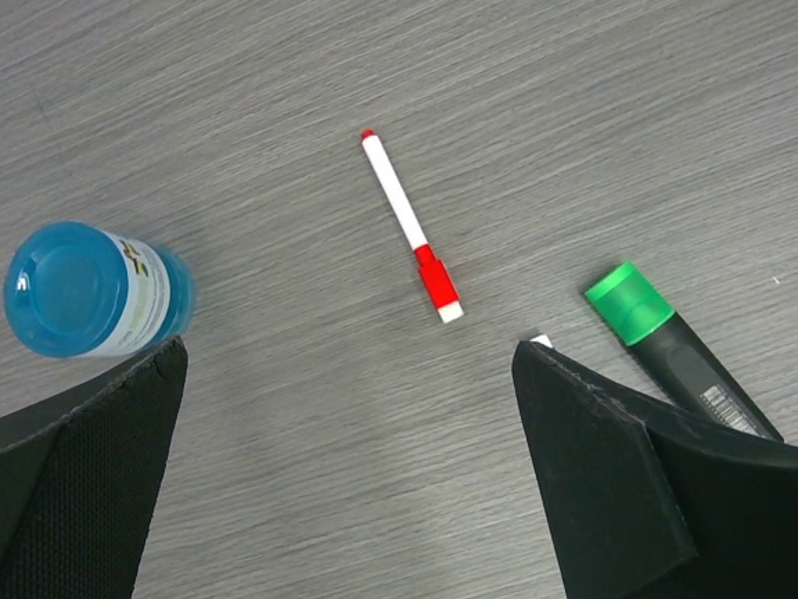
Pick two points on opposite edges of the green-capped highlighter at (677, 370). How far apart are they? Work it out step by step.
Real size ≈ 2.7 cm
Edges: (660, 386), (706, 346)
Size in the image = √((706 − 660)² + (386 − 346)²) = 61 px
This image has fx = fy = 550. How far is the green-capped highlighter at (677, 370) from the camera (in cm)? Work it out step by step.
Depth = focal length × real size / size in the image = 550 × 2.7 / 61 = 24.3 cm
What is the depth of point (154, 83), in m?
0.34
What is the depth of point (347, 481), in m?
0.29
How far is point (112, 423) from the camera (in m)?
0.10
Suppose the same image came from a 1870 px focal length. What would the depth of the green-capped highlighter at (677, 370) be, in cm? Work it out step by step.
Depth = focal length × real size / size in the image = 1870 × 2.7 / 61 = 82.8 cm
